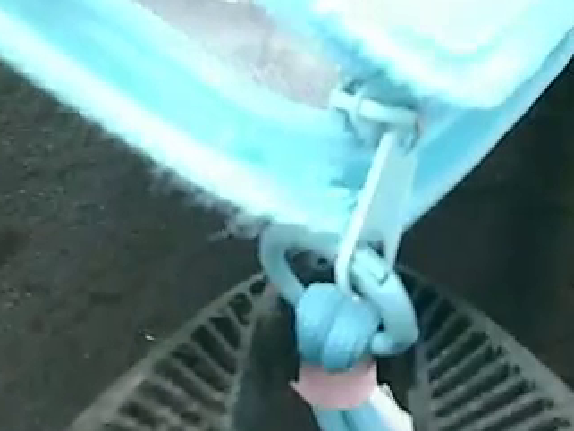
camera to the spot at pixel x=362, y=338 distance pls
approx. 11.7 cm
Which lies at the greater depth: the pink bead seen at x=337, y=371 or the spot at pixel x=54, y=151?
the spot at pixel x=54, y=151
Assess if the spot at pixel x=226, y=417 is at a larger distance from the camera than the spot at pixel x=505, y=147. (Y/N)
N
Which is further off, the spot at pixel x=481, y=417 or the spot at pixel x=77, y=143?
the spot at pixel x=77, y=143
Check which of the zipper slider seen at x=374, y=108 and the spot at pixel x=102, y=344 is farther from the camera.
the spot at pixel x=102, y=344
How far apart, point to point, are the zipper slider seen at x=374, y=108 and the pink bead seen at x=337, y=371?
approx. 4.0 cm
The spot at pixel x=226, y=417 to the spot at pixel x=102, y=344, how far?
approx. 11.4 cm
